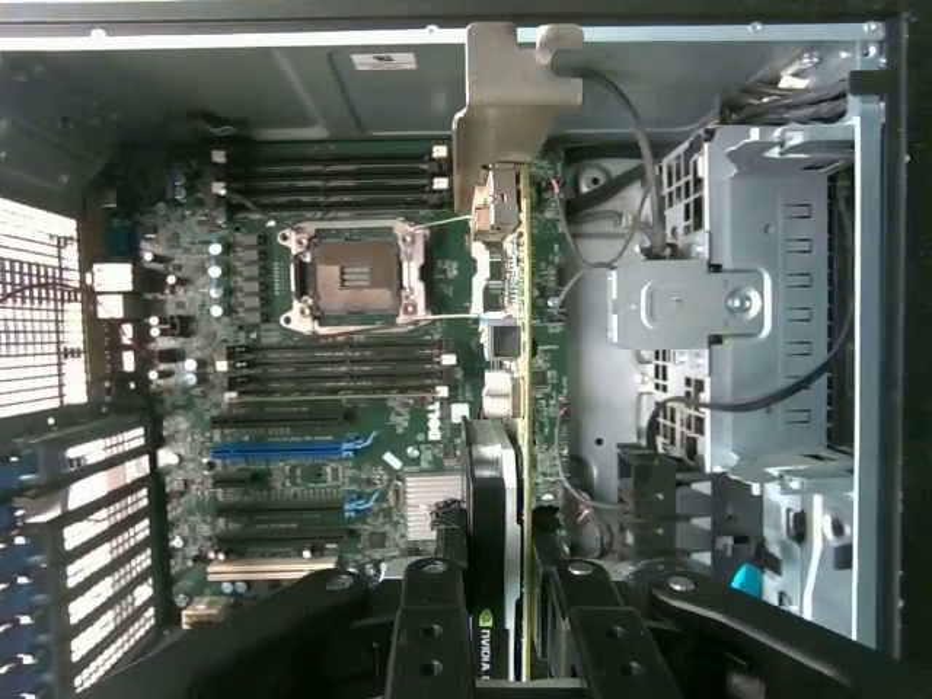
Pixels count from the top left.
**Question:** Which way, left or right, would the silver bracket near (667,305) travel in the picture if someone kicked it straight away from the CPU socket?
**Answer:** right

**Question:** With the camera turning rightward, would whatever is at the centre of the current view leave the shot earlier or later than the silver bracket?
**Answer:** earlier

